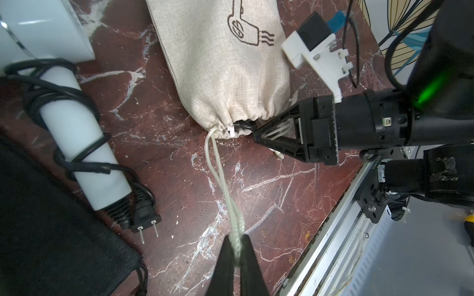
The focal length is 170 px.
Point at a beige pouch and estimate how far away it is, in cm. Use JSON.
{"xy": [221, 38], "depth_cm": 16.5}
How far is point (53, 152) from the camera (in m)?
0.17
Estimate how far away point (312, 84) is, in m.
0.32
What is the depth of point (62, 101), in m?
0.14
